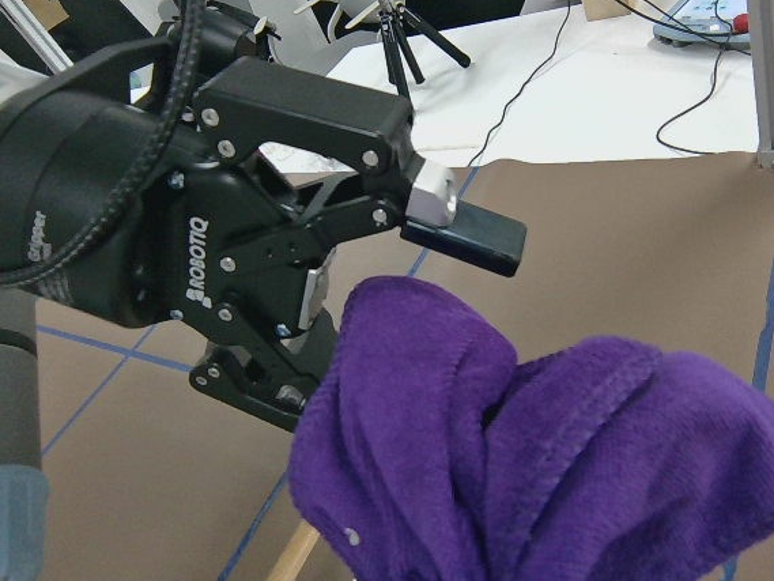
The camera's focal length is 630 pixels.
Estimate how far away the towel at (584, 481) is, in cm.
16.7
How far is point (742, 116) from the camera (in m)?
0.903
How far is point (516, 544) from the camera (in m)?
0.150
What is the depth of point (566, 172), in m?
0.799
